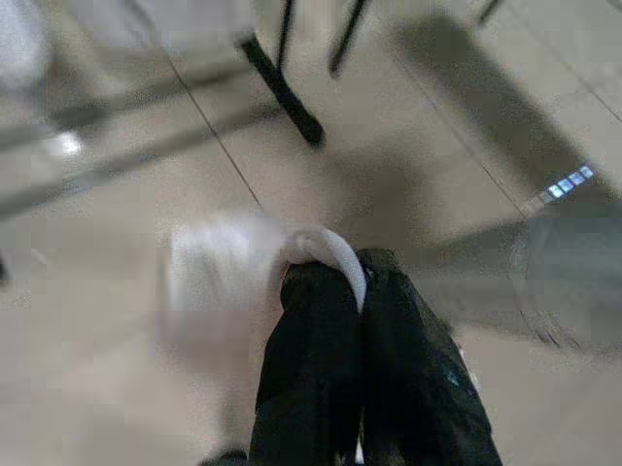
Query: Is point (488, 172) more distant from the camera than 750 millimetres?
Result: yes
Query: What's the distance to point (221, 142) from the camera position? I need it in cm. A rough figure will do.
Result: 82 centimetres
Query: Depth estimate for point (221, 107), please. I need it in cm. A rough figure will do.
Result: 84 centimetres
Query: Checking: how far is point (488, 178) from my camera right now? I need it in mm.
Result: 989 millimetres
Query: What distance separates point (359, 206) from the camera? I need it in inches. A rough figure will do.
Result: 34 inches
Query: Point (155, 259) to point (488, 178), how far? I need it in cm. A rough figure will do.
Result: 80 centimetres
